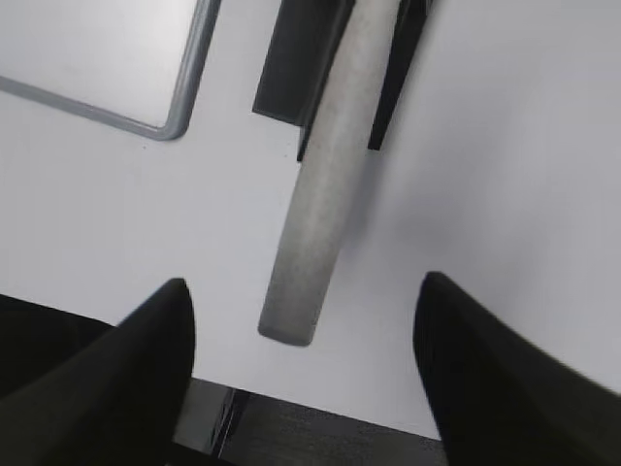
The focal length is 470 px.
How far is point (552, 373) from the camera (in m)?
0.077
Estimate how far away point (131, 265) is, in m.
0.302
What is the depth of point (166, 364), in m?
0.099
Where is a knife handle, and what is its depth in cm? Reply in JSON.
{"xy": [325, 185], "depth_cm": 14.1}
